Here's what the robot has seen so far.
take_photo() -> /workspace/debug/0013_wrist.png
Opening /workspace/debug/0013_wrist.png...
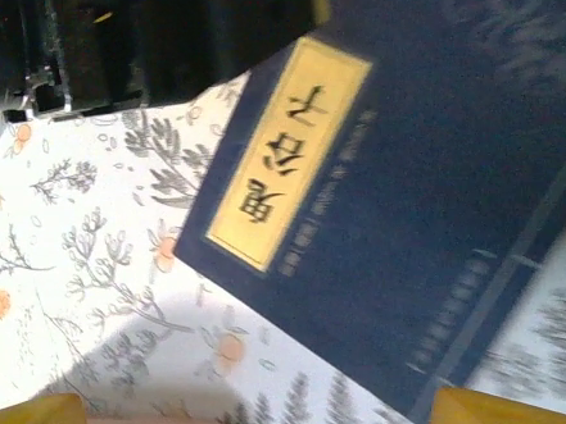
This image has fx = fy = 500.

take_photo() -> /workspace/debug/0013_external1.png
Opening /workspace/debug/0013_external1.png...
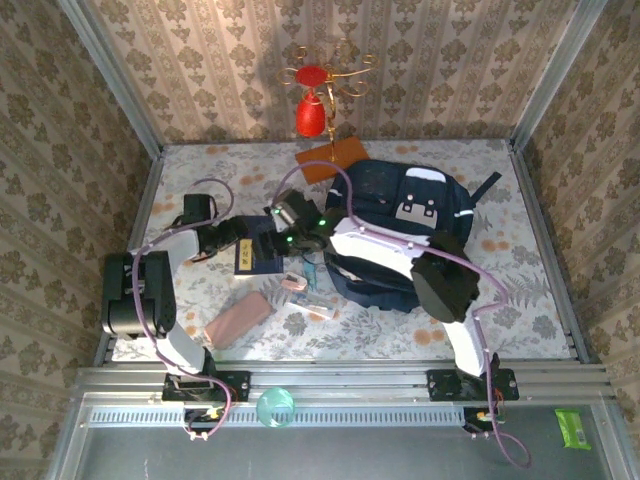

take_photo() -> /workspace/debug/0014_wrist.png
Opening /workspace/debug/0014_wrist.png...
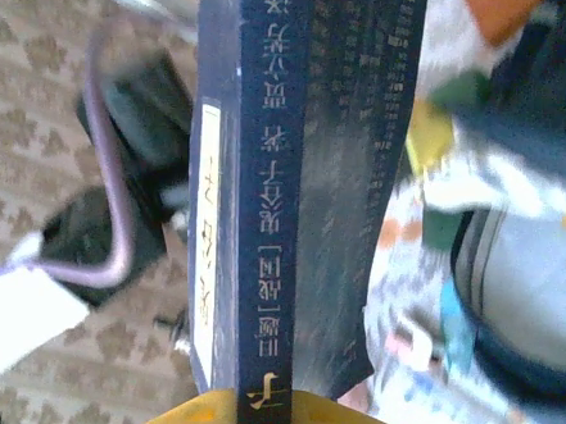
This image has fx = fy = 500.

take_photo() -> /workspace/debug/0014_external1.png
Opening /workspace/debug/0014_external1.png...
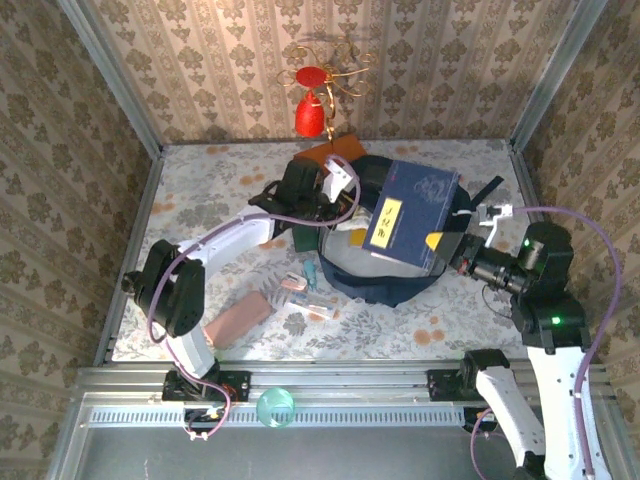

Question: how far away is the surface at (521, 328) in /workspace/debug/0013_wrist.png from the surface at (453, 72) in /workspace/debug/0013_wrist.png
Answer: around 3.6 in

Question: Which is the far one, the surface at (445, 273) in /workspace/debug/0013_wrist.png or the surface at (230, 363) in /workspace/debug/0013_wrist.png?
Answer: the surface at (230, 363) in /workspace/debug/0013_wrist.png

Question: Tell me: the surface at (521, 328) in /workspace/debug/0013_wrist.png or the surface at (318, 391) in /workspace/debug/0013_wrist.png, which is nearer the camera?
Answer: the surface at (521, 328) in /workspace/debug/0013_wrist.png

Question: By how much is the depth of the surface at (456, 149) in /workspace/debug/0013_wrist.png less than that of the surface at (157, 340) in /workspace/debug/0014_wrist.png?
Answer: 26.9 in

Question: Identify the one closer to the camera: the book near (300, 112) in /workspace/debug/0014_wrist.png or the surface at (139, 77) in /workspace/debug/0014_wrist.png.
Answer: the book near (300, 112) in /workspace/debug/0014_wrist.png

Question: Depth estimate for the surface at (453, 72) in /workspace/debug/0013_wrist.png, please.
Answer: around 7.2 in

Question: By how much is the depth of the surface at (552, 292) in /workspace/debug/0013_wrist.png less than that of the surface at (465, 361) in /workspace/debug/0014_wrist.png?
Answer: 11.0 in

